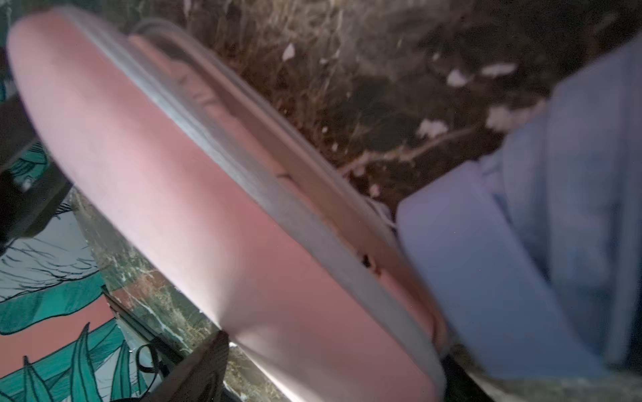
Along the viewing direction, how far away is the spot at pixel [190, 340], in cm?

Estimated at 26.5cm.

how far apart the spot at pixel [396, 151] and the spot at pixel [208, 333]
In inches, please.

They're about 9.7in apart.

